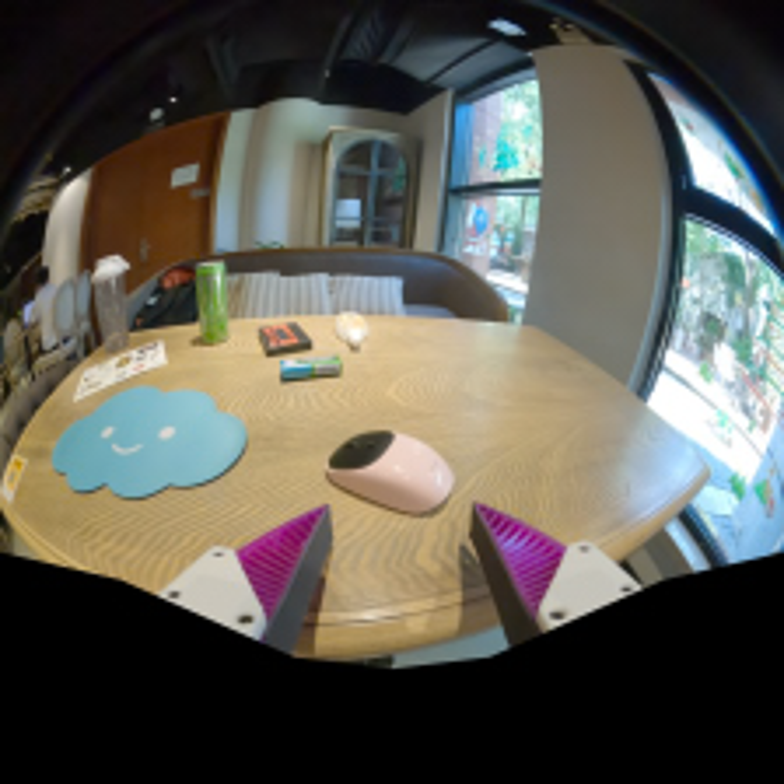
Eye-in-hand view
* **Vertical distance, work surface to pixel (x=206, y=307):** 3 inches
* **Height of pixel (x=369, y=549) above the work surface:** 0 inches
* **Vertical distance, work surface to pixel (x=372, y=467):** 1 inch
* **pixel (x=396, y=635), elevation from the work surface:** 0 inches
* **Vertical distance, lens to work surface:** 8 inches
